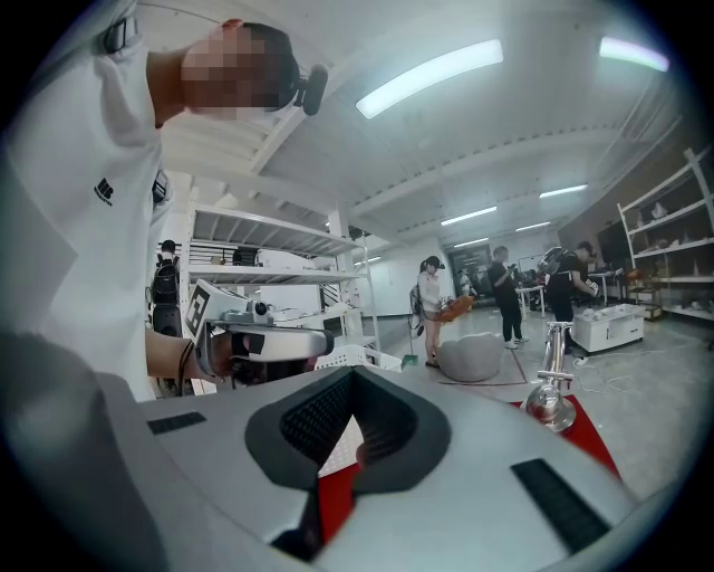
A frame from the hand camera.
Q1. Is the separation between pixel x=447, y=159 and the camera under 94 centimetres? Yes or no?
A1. no

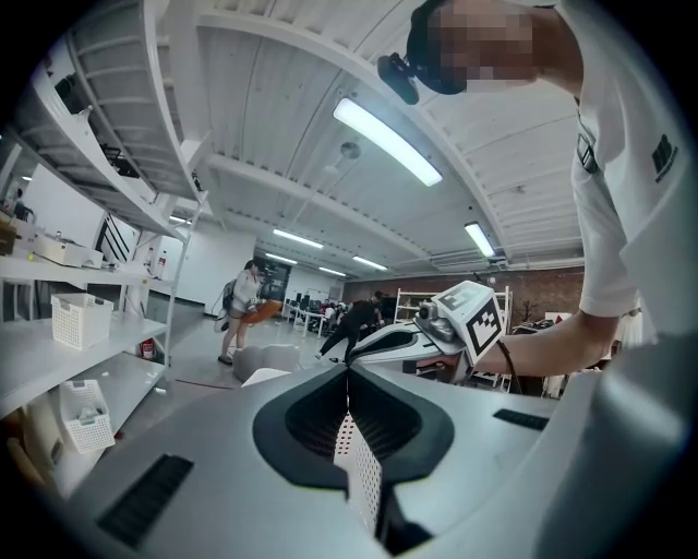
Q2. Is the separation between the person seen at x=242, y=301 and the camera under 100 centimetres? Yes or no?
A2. no

